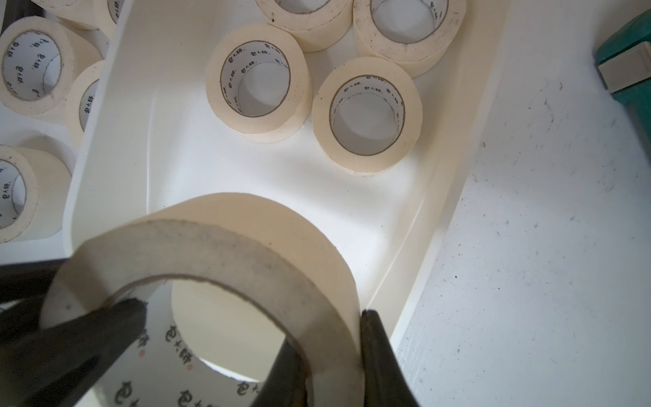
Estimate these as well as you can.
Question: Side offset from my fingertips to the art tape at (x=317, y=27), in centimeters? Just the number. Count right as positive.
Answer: -1.9

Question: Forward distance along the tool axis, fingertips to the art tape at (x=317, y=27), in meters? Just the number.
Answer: 0.240

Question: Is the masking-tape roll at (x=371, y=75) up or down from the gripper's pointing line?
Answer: up

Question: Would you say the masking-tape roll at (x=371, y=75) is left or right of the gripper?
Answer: right

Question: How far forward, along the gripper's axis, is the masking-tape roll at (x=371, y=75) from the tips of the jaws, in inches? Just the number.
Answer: 8.5

